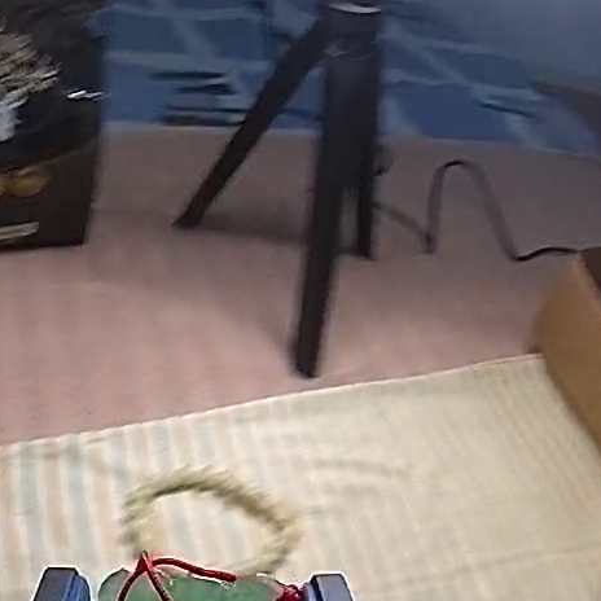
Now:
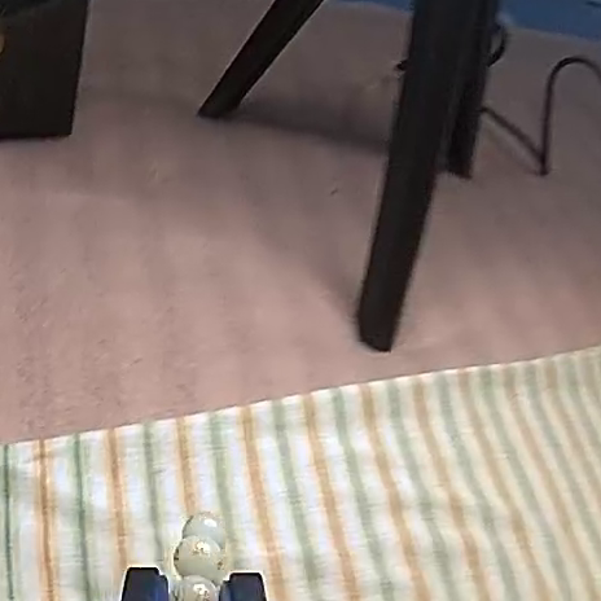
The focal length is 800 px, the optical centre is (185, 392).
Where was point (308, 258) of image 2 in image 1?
[257, 319]
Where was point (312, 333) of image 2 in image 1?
[262, 367]
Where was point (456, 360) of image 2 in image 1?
[361, 379]
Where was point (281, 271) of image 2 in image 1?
[238, 329]
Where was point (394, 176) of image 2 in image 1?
[310, 264]
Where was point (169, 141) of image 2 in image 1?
[157, 245]
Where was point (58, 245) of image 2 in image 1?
[89, 317]
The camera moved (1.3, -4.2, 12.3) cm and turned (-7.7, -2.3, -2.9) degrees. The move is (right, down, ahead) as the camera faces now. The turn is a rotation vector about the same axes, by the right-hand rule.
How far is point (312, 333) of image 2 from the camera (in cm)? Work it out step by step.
In image 1: (262, 367)
Lens distortion: small
Corrected for the turn = (262, 367) rotated by (7.7, 2.3, 2.9) degrees = (300, 263)
Disparity in y = 263 - 333 = -70 px
Pixels from centre = 263 - 392 = -129 px
Depth = (focal length * move down - pixels from centre * move ahead) / disparity = (800 * (-4.2) - (-129) * 12.3) / (-70) = (-3360 - (-1586.7)) / (-70) = -1773.3 / (-70) = 25.3 cm
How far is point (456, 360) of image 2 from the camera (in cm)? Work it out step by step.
In image 1: (361, 379)
Lens distortion: too large to triangulate
Depth: about 25.3 cm
